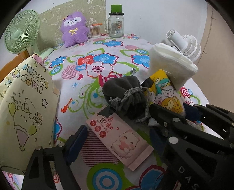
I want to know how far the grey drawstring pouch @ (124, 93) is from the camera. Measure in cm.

10.8 cm

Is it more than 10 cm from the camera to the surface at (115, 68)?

yes

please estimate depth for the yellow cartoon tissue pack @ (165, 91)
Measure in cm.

10.3 cm

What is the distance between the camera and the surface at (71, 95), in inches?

6.1 in

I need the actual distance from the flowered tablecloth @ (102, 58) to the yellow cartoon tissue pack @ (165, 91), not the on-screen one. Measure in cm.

19.4 cm

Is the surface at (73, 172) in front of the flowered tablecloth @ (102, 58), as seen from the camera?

yes

